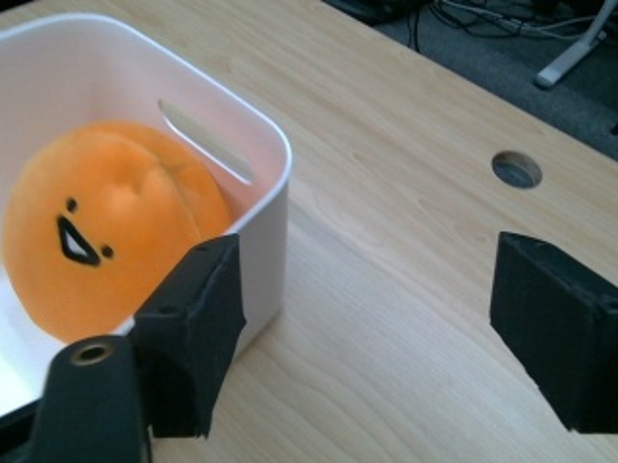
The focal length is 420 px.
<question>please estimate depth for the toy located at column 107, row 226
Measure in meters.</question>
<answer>Estimated at 0.191 meters.</answer>
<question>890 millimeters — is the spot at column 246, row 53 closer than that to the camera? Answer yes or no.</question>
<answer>Yes.</answer>
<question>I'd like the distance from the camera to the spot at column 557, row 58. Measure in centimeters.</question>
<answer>Around 152.8 centimeters.</answer>
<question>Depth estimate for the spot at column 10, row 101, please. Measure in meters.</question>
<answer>Somewhere near 0.245 meters.</answer>
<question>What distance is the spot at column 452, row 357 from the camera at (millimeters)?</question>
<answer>About 292 millimeters from the camera.</answer>
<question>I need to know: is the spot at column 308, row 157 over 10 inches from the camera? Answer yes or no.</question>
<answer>Yes.</answer>
